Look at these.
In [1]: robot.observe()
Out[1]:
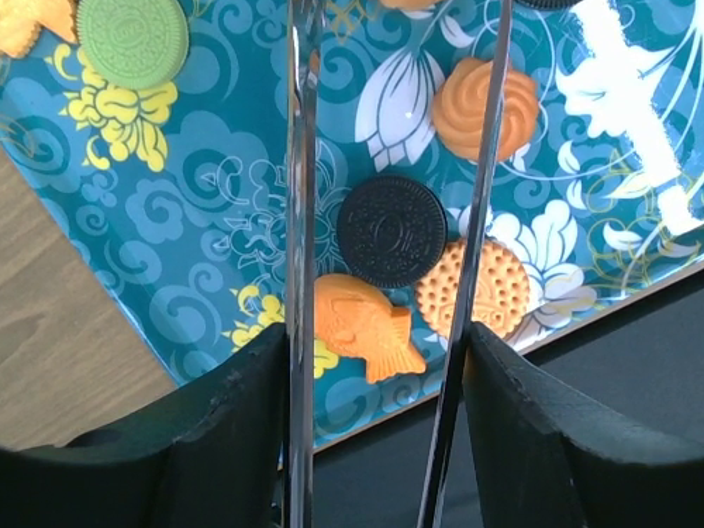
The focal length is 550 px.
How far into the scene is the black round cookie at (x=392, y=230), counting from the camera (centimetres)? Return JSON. {"answer_cm": 22.2}
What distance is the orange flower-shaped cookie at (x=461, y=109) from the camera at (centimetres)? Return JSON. {"answer_cm": 21.1}
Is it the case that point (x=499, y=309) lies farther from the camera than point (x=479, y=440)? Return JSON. {"answer": true}
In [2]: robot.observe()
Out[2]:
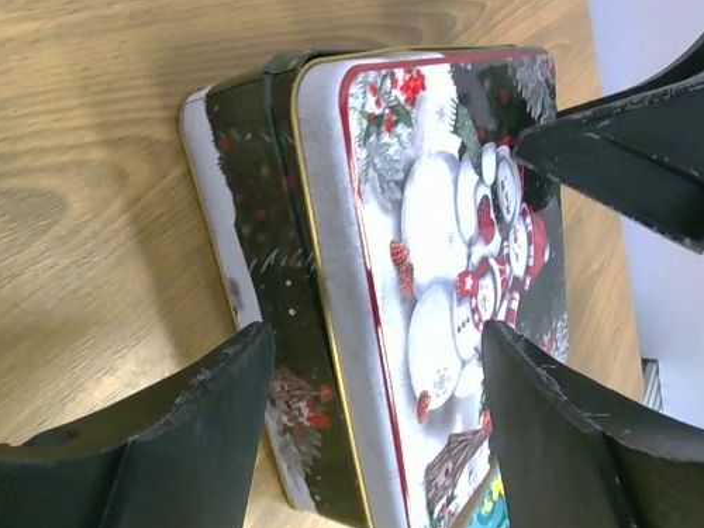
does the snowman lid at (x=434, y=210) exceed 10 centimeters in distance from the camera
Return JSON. {"answer": true}
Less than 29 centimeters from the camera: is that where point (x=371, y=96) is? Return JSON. {"answer": true}
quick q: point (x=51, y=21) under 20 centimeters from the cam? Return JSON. {"answer": true}
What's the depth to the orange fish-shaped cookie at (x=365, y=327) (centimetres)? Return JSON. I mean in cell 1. {"answer_cm": 23.7}
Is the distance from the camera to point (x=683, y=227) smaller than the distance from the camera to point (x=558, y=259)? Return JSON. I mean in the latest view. {"answer": true}
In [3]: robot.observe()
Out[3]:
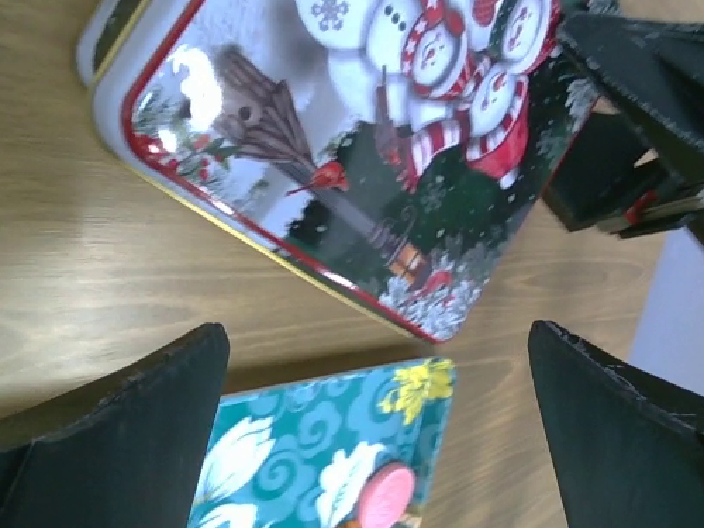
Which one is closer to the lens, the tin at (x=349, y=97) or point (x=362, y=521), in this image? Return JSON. {"answer": "tin at (x=349, y=97)"}
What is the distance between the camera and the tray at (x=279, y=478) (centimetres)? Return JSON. {"answer_cm": 27.1}
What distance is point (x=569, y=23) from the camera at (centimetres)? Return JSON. {"answer_cm": 19.2}
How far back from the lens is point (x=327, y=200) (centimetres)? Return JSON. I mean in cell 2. {"answer_cm": 15.0}
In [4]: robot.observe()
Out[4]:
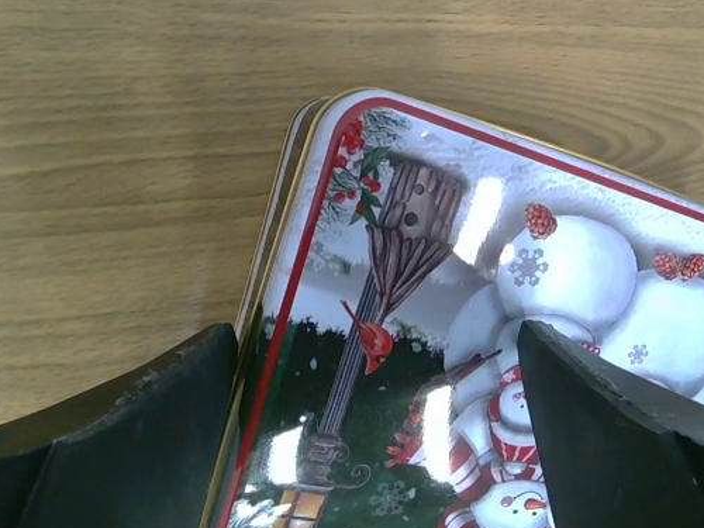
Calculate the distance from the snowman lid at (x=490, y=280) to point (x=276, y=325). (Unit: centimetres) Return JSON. {"answer_cm": 5.6}
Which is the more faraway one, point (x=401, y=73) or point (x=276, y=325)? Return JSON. {"answer": "point (x=401, y=73)"}
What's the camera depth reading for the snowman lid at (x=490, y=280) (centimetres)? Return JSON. {"answer_cm": 14.2}
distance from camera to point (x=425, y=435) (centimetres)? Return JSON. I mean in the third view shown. {"answer_cm": 34.3}
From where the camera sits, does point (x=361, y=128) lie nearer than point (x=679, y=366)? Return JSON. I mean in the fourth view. {"answer": true}
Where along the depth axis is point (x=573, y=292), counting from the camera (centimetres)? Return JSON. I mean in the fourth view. {"answer_cm": 14.8}
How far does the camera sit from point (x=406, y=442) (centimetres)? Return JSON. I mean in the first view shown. {"answer_cm": 27.0}
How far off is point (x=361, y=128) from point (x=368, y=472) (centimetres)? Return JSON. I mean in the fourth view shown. {"answer_cm": 9.1}
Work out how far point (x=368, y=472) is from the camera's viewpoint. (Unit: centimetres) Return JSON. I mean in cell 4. {"answer_cm": 14.9}
